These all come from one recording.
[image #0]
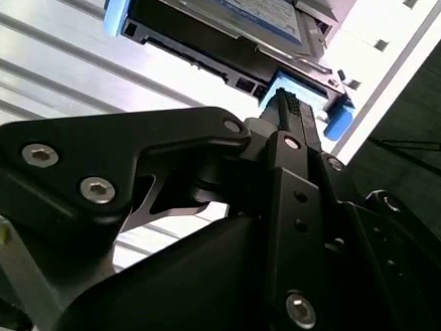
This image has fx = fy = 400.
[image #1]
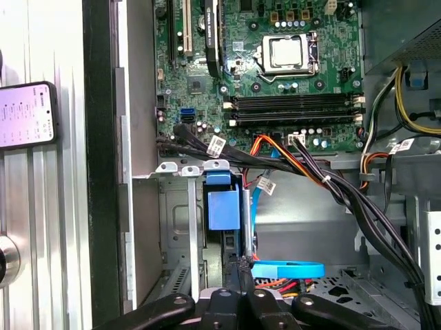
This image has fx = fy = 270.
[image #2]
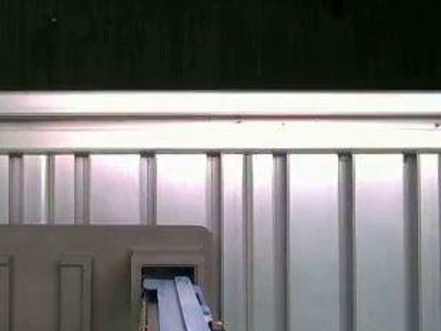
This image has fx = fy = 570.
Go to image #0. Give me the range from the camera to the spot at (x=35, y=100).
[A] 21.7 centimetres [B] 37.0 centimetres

[B]

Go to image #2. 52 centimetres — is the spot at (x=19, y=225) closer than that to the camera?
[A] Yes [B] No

[A]

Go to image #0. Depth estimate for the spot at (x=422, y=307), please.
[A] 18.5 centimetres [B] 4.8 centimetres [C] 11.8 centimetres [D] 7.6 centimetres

[D]

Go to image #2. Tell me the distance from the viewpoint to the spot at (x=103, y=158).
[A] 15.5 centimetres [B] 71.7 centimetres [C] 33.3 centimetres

[C]

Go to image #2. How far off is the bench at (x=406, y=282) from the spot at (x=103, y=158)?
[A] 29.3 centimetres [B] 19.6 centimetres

[B]

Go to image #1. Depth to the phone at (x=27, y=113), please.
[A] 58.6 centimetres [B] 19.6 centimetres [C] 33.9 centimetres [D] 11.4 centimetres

[C]

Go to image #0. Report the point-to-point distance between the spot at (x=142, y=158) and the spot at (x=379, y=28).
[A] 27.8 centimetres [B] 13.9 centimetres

[A]

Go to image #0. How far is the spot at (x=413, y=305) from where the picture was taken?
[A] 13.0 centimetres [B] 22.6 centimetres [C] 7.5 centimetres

[C]

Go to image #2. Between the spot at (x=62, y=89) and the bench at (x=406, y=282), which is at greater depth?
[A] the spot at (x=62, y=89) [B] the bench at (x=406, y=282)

[A]

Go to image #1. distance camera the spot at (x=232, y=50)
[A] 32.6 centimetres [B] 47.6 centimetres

[A]

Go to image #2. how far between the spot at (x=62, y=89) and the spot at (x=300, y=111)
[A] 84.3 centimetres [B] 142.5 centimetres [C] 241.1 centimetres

[A]

